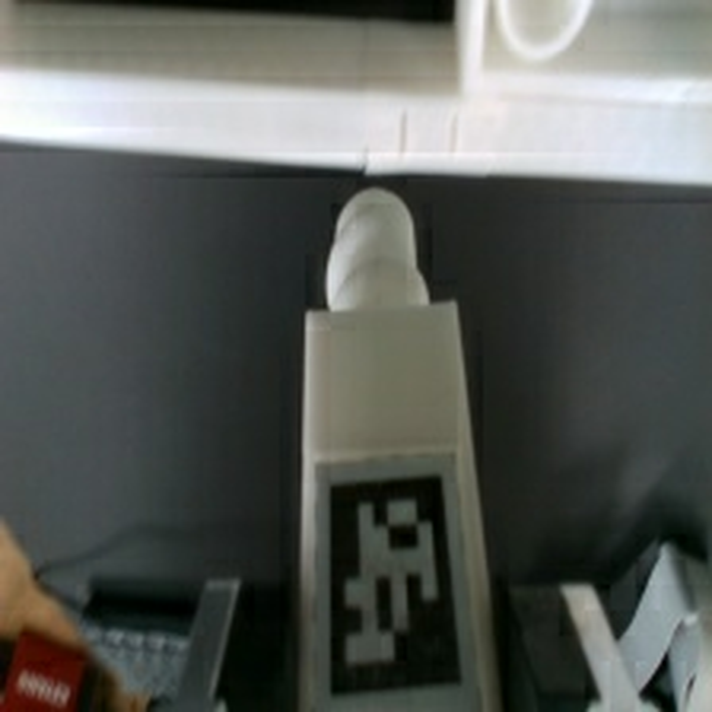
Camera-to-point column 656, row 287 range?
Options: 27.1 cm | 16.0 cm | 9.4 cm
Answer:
27.1 cm
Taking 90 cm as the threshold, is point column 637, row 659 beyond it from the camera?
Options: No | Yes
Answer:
No
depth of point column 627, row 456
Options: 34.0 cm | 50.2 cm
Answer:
34.0 cm
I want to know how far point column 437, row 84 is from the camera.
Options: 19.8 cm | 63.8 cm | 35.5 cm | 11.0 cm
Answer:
19.8 cm
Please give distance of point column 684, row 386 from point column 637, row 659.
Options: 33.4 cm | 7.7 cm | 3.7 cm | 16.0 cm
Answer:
16.0 cm
